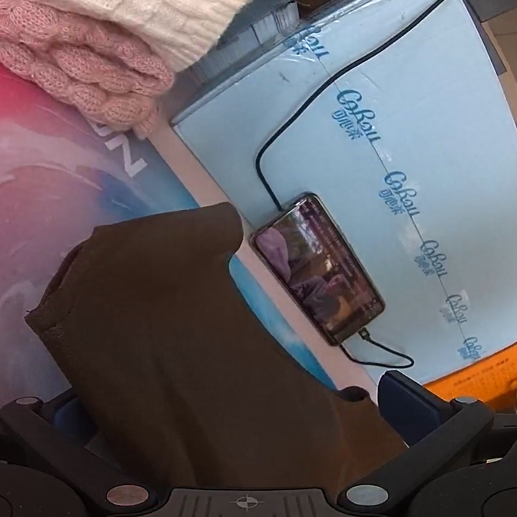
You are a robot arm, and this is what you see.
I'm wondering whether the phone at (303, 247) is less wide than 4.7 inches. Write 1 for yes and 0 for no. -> 1
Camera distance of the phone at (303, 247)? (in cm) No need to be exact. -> approximately 37 centimetres
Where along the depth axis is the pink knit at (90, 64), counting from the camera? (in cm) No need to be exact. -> approximately 20 centimetres
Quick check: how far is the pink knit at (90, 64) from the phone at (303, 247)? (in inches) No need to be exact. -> approximately 10 inches
